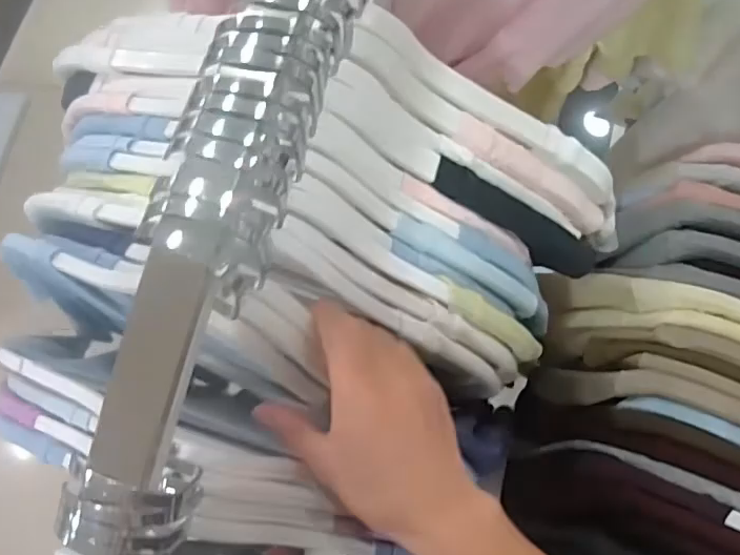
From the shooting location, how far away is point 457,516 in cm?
34.4

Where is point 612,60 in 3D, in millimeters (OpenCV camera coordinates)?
(214, -200, 529)

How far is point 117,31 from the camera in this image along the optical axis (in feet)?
1.51

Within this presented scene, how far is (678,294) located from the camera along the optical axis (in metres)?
0.45

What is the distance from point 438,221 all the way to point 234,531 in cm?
23.1

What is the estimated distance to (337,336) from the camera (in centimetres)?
34.4

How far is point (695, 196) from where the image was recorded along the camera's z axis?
18.37 inches

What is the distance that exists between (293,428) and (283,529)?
61 mm

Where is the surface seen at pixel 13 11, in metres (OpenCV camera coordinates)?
(-1.017, -0.861, 1.636)

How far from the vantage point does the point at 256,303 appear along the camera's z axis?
0.34m

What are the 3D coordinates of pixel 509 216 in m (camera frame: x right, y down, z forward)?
(0.099, -0.045, 0.455)

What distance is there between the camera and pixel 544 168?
0.46 m

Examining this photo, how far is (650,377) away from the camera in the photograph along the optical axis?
444 mm

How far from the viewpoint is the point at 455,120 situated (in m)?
0.43
